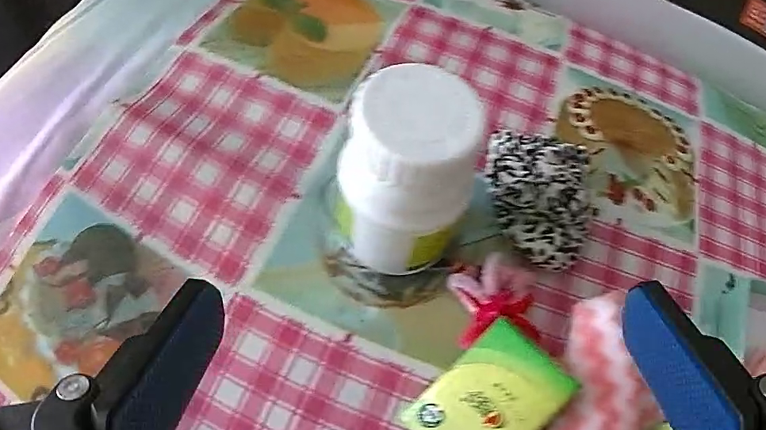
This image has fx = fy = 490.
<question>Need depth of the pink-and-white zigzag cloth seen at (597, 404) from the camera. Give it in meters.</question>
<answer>0.180 meters</answer>
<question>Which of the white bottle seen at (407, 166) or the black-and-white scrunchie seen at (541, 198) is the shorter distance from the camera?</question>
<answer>the white bottle</answer>
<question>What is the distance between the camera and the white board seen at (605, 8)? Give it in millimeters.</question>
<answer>411 millimeters</answer>
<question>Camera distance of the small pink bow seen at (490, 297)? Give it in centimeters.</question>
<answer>22.1 centimeters</answer>
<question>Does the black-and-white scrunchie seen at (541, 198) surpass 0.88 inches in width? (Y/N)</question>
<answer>Y</answer>
